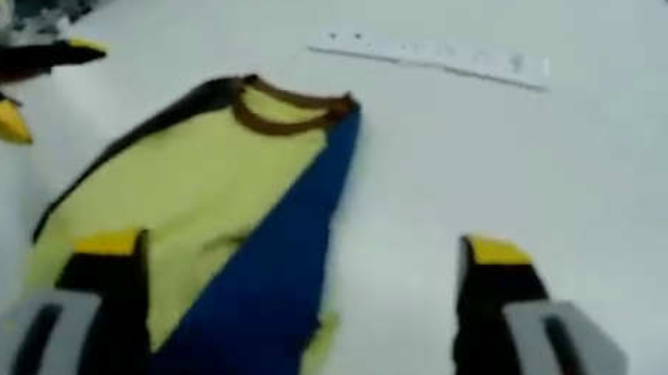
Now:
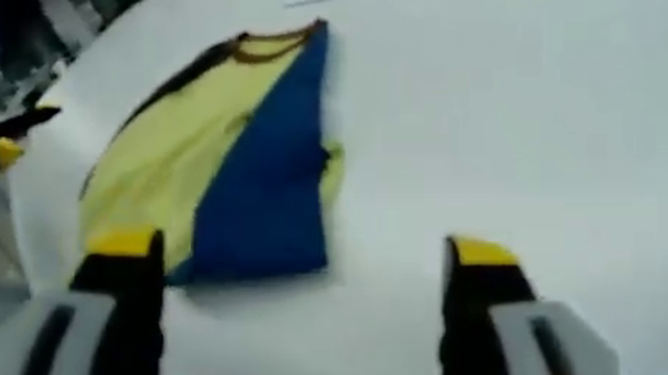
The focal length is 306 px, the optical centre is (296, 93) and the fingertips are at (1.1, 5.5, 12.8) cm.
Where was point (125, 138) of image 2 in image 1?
[91, 188]
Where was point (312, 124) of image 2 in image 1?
[317, 266]
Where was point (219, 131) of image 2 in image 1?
[198, 235]
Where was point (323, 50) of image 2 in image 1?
[348, 153]
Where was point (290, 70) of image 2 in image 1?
[303, 174]
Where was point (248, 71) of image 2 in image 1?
[247, 141]
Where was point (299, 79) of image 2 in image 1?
[311, 197]
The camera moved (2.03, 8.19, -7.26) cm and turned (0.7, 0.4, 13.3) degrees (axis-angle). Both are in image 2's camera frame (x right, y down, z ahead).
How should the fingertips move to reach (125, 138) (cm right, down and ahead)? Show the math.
Match in image 1: (91, 188)
Lens distortion: too large to triangulate
Depth ≈ 29.6 cm
Right of the camera ≈ -18.8 cm
Down from the camera ≈ 5.0 cm
Offset = (right, down, depth) - fingertips = (-18.8, 5.0, 29.6) - (1.1, 5.5, 12.8) = (-19.9, -0.5, 16.8) cm
If I closed now, would that point be between the fingertips? no
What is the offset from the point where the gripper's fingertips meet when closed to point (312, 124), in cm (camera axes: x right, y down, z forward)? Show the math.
Match in image 1: (317, 266)
Lens distortion: too large to triangulate
Depth ≈ 22.0 cm
Right of the camera = (x - centre x) × depth / focal length = (312 - 296) × 22.0 / 306 = 1.2 cm
Down from the camera = (y - centre y) × depth / focal length = (124 - 93) × 22.0 / 306 = 2.2 cm
Offset = (right, down, depth) - fingertips = (1.2, 2.2, 22.0) - (1.1, 5.5, 12.8) = (0.1, -3.3, 9.2) cm
If I closed now, would that point be between the fingertips? no
